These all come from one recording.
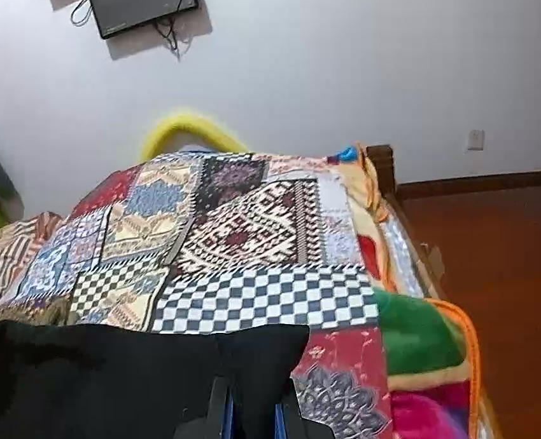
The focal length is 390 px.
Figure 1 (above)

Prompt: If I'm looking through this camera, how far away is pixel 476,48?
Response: Roughly 1.36 m.

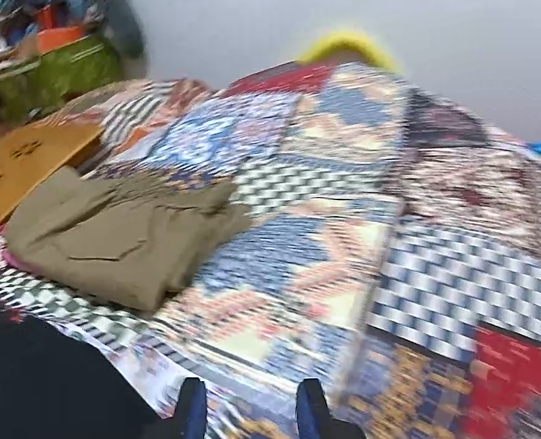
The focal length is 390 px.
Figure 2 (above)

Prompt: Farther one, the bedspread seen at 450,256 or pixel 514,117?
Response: Pixel 514,117.

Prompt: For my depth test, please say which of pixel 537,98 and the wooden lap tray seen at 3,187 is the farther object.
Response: Pixel 537,98.

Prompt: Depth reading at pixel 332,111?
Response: Roughly 0.60 m.

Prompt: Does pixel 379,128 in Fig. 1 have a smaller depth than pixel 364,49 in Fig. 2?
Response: No.

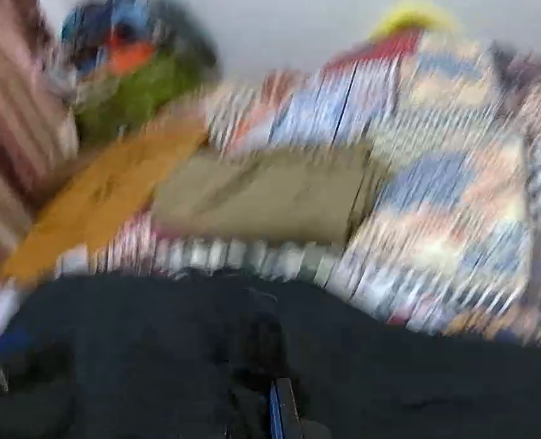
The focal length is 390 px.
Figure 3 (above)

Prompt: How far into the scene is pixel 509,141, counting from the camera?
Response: Roughly 0.35 m.

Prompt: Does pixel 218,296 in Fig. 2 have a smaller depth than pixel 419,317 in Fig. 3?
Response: No.

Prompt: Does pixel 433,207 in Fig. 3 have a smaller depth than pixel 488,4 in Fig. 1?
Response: Yes.

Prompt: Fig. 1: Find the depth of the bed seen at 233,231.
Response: Roughly 0.57 m.

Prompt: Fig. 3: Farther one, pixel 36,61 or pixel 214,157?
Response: Pixel 36,61.

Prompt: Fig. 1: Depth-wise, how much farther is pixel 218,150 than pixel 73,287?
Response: Roughly 0.97 m.

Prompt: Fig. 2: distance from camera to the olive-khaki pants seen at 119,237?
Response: Roughly 0.37 m.

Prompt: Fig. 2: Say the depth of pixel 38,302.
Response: Roughly 0.33 m.

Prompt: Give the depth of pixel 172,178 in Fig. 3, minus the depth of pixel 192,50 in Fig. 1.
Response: -0.83 m.

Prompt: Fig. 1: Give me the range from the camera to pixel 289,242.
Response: Roughly 0.53 m.

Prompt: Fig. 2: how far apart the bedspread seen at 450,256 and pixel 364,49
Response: Roughly 1.22 m.

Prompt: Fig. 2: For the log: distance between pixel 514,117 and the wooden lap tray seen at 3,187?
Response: Roughly 1.59 m.

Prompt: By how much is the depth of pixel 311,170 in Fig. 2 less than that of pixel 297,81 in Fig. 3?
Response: 0.49 m.

